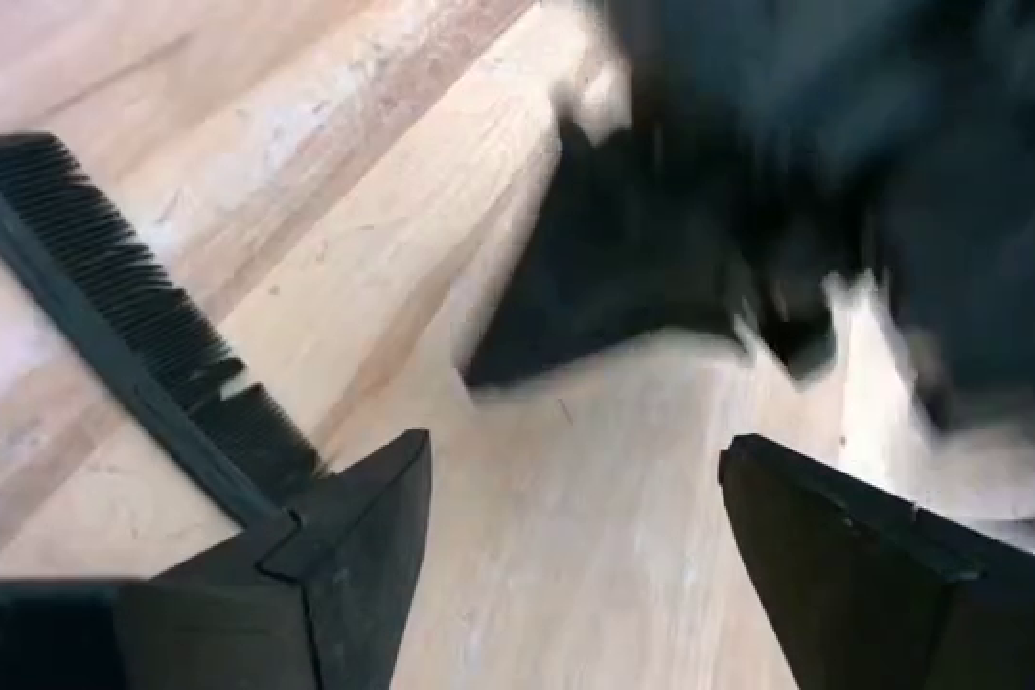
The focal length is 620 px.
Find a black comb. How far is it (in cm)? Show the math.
Pixel: (62, 236)
Edge pixels: (81, 356), (171, 281)
Apparent span = √((171 - 81)² + (356 - 281)²) = 117 px
Actual span ≈ 2.8 cm
Depth = focal length · actual span / apparent span = 620 · 2.8 / 117 = 14.8 cm
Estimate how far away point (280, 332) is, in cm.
17.2
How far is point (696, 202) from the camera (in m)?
0.14
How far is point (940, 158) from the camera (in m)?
0.12
